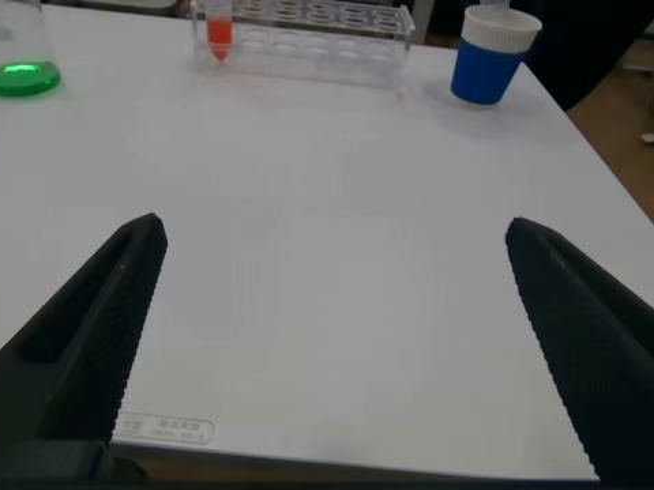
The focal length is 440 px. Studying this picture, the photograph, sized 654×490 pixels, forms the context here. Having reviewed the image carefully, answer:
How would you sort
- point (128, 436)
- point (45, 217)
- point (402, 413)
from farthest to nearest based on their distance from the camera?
point (45, 217)
point (402, 413)
point (128, 436)

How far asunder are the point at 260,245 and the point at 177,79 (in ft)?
0.92

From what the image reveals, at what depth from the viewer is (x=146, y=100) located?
0.45 metres

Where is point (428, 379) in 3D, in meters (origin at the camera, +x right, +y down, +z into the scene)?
(0.058, 0.077, 0.255)

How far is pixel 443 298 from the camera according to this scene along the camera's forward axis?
11.86 inches

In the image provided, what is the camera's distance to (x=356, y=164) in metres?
0.41

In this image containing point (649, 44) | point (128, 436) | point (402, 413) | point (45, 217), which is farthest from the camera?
point (649, 44)

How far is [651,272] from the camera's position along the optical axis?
1.146ft

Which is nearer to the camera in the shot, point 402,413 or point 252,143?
point 402,413

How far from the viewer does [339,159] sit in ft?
1.34

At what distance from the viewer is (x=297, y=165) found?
394mm

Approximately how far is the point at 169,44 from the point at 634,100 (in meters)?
2.76

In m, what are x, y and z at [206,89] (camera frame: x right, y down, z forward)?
(-0.132, -0.171, 0.478)

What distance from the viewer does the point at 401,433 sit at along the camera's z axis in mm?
230

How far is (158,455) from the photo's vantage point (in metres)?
0.21

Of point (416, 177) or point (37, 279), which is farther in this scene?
point (416, 177)

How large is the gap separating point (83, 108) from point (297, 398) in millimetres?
361

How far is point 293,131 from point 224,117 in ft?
0.24

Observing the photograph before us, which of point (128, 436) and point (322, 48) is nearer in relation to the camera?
point (128, 436)

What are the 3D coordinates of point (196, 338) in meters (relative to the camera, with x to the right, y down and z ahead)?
(-0.076, 0.054, 0.253)

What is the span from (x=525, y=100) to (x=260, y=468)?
0.52 metres

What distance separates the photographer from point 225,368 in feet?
0.79

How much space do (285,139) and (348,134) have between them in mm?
65
